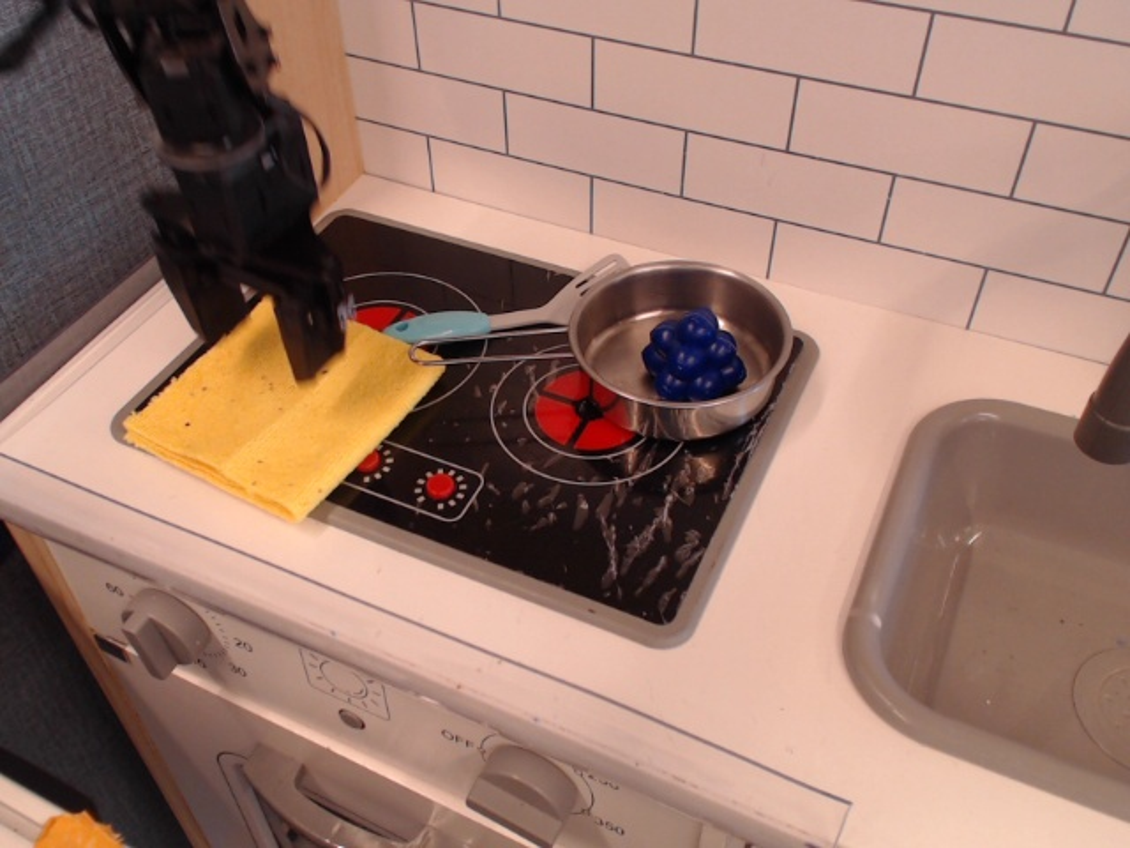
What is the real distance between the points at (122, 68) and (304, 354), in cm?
12.8
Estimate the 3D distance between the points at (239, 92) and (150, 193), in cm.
8.6
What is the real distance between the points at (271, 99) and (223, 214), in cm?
4.9
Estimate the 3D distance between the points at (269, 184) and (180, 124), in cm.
4.3
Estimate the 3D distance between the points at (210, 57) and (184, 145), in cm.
3.6
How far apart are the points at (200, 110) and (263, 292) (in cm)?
8.8
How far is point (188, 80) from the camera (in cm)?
37.3
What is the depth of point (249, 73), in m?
0.379
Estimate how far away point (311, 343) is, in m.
0.440
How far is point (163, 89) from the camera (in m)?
0.375
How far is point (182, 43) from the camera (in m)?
0.379
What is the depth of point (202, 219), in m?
0.423
